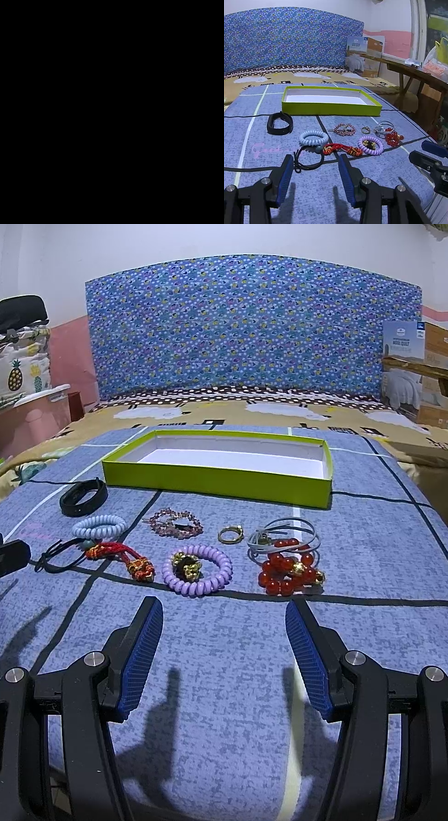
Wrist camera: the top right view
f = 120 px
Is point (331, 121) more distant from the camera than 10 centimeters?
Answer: Yes.
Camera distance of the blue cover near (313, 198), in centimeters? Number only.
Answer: 11.7
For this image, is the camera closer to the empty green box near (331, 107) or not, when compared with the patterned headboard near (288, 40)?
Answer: Yes.
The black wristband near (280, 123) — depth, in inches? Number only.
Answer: 9.7
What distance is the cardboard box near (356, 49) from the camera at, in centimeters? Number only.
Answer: 140.8
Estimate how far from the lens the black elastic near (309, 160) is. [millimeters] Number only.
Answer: 171
